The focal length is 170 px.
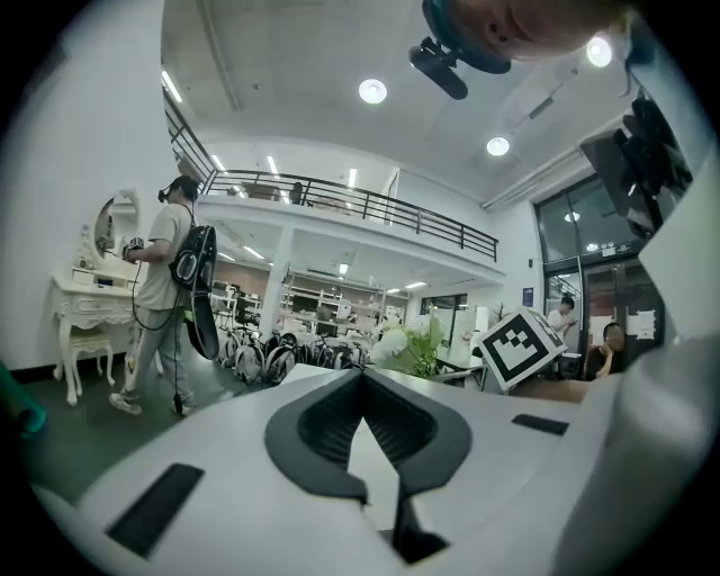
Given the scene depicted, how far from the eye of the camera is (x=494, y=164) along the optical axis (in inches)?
133.04

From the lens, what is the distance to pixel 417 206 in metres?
3.643

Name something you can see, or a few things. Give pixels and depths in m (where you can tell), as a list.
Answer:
- flowers (411,343): 0.269 m
- person (168,259)

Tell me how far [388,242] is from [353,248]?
81.0cm

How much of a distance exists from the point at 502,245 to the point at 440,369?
13.250ft

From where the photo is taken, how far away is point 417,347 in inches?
10.49

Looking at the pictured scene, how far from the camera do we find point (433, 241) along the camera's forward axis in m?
3.375

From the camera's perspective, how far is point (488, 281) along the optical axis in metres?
3.928

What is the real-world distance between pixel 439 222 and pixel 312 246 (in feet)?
10.381

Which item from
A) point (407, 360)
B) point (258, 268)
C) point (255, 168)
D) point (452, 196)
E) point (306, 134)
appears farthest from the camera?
point (258, 268)

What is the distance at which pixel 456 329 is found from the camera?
466.7 centimetres

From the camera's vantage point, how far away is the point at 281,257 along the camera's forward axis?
9.485ft

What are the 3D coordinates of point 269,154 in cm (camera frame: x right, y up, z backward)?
(-308.1, 459.3, -455.8)

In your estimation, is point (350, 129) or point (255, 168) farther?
point (255, 168)

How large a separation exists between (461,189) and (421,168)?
1.324 metres

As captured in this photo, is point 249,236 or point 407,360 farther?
point 249,236

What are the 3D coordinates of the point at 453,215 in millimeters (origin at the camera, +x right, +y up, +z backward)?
(2510, 1940, -3992)

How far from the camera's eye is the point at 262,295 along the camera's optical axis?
23.590ft
